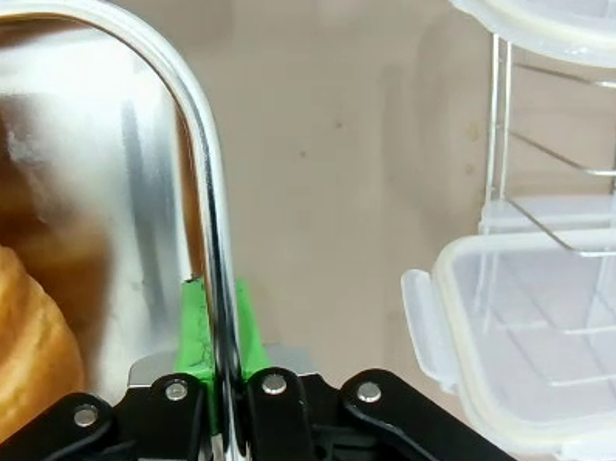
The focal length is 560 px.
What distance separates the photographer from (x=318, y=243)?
0.34 meters

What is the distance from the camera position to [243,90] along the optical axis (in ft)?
0.99

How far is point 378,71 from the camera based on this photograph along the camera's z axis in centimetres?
30.0

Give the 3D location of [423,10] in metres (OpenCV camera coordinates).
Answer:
(0.065, -0.118, 0.287)

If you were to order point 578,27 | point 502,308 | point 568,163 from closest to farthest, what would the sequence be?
point 578,27
point 568,163
point 502,308

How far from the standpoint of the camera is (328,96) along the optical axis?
0.30m

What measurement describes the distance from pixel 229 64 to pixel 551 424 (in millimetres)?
240

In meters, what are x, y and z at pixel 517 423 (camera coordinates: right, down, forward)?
(0.089, 0.080, 0.216)

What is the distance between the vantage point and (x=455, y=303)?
26.7cm

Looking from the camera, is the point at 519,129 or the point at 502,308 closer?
the point at 519,129

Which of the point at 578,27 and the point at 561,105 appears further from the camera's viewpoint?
the point at 561,105

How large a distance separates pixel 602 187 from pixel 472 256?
0.341 feet

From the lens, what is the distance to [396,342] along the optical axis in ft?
1.21

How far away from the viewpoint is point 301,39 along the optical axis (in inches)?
11.50

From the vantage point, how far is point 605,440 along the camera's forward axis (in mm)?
205

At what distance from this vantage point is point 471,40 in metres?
0.29

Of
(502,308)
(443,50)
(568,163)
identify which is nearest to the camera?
(443,50)

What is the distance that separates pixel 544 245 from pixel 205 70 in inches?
8.99

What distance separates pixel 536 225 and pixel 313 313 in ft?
0.50

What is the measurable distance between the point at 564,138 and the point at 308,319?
19.5 centimetres

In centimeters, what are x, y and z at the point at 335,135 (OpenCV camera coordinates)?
(1.6, -5.3, 31.3)

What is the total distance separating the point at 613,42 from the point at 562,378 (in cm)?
31.2

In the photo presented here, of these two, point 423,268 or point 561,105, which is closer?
point 561,105
